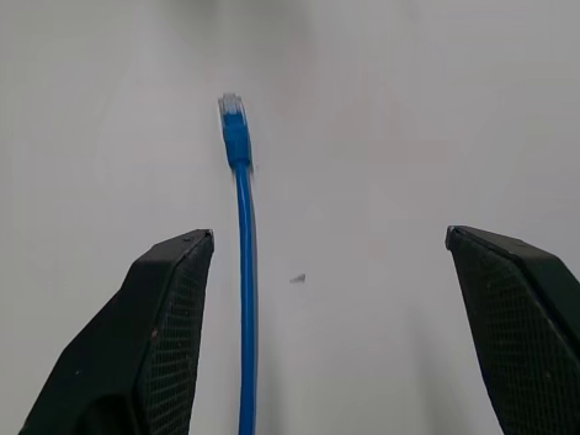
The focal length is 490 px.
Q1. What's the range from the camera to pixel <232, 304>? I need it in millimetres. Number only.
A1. 186

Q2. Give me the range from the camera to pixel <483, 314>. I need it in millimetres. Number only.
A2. 89

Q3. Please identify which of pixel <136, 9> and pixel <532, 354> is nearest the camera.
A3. pixel <532, 354>

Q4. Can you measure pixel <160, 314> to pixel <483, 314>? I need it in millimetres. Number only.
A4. 57

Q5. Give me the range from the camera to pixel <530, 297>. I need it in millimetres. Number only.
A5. 72

